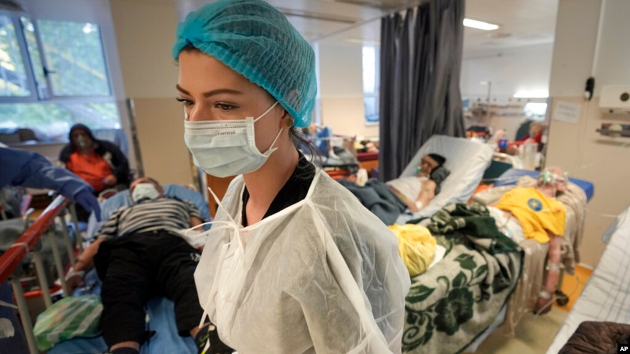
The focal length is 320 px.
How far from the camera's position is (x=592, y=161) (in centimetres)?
249

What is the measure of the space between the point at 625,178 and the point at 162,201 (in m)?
3.35

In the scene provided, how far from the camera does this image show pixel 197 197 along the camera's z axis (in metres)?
2.77

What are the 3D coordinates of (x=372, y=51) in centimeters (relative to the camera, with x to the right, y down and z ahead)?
(118, -256, 647)

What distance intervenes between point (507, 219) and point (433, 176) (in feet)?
2.81

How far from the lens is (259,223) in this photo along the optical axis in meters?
0.73

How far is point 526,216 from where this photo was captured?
1977mm

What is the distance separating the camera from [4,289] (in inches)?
43.9

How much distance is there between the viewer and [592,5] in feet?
7.77

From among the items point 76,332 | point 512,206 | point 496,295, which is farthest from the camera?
point 512,206

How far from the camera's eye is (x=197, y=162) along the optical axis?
775mm

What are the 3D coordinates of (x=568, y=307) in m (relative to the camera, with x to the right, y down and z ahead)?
(1.76, 0.91, 2.21)

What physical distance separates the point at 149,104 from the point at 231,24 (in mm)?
2808

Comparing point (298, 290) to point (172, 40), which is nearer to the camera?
point (298, 290)

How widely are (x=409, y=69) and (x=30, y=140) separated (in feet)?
15.5

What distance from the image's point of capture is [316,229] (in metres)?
0.67

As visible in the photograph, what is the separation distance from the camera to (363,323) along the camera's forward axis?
667 millimetres

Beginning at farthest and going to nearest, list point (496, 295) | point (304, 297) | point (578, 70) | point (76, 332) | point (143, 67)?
point (143, 67)
point (578, 70)
point (496, 295)
point (76, 332)
point (304, 297)

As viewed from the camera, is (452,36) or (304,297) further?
(452,36)

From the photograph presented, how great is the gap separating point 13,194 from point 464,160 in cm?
380

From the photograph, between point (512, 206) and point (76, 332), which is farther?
point (512, 206)

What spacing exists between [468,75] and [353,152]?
4953mm

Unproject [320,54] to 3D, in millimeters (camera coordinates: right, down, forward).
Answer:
(95, -2111, 5477)
